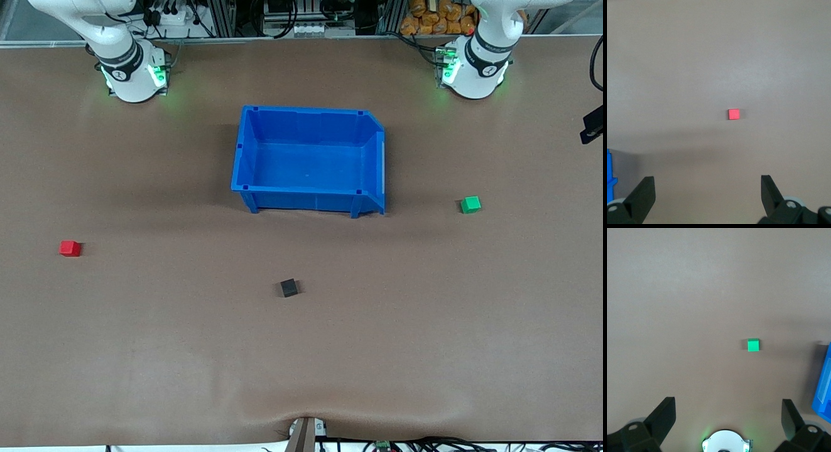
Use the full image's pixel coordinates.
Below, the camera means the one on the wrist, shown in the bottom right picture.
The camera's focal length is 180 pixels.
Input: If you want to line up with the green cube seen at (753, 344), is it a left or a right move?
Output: Right!
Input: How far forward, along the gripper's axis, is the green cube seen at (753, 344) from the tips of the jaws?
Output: Around 16.5 inches forward.
